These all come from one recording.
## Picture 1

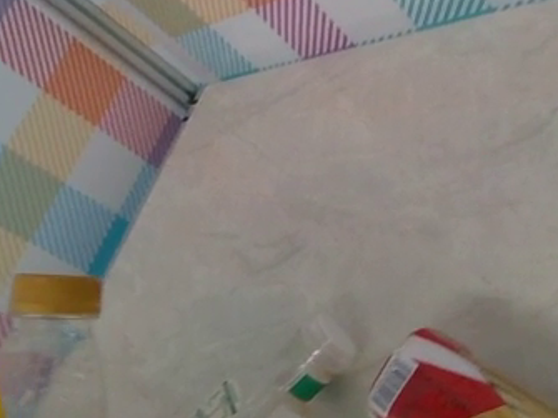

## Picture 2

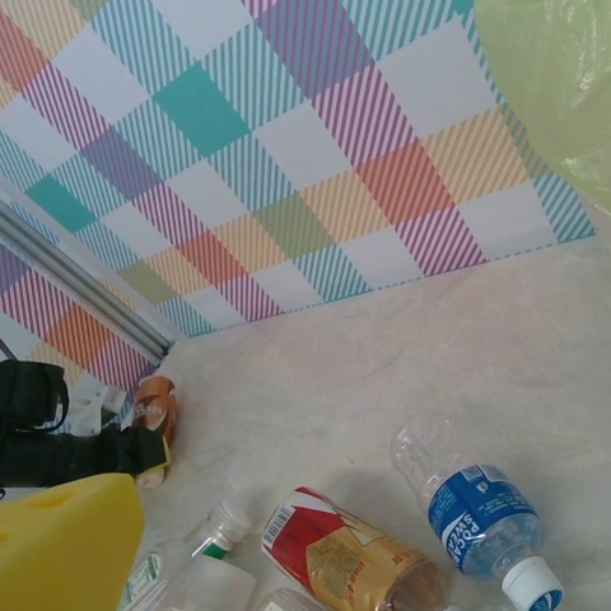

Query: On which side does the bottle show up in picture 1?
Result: Left
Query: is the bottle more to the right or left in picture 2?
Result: Right
